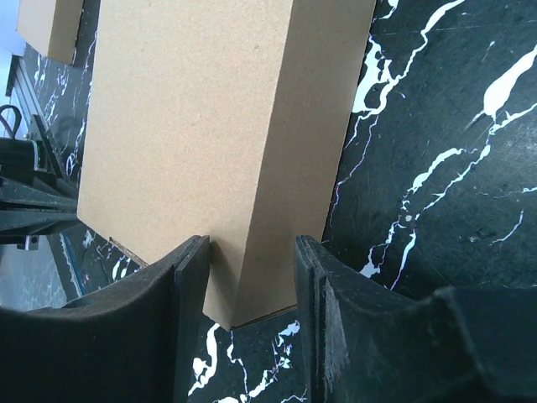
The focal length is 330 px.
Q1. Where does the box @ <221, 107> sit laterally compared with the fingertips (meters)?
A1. Close to 0.012 m left.

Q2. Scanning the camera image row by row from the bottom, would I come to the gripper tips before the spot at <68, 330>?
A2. No.

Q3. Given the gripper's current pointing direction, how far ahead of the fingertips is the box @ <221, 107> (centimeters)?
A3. Roughly 4.4 cm ahead of the tips.

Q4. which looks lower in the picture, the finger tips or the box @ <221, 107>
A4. The finger tips are lower in the picture.

